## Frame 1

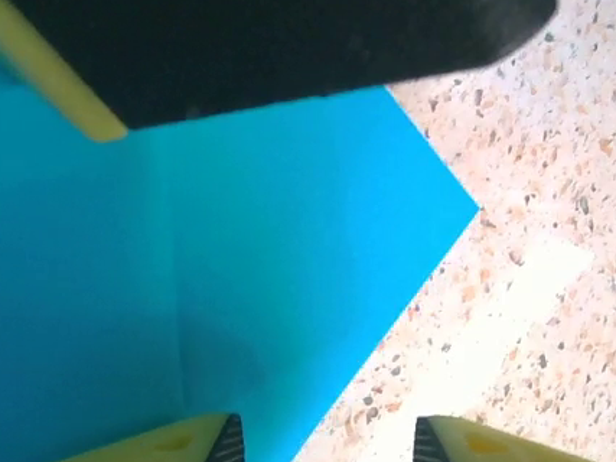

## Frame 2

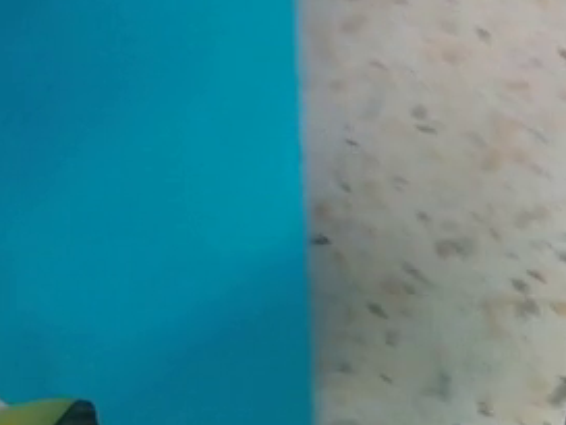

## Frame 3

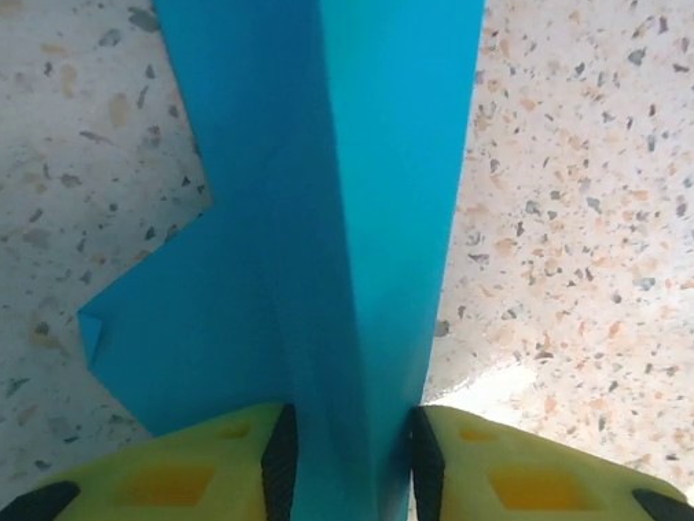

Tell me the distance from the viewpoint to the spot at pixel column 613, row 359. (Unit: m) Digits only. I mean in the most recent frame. 0.116
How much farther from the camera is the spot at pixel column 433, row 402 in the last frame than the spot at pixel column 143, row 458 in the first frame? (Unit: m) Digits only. 0.034
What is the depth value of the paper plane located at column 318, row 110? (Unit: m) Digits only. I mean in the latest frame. 0.089
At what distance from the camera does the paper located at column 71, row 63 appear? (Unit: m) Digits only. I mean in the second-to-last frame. 0.132
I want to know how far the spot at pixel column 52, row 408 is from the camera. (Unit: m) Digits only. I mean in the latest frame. 0.085
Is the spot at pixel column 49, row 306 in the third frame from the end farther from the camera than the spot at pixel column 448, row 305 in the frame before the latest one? No
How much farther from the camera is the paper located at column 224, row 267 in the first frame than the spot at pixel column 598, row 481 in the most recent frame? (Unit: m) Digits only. 0.035
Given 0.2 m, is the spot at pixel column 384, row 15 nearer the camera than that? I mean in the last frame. Yes
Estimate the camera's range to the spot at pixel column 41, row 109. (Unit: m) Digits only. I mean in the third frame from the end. 0.083
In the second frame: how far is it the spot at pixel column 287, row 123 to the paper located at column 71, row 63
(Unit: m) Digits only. 0.037
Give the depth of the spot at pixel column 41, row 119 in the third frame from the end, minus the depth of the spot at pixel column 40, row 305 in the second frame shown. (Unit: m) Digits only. -0.055
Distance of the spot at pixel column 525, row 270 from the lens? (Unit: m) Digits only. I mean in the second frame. 0.129
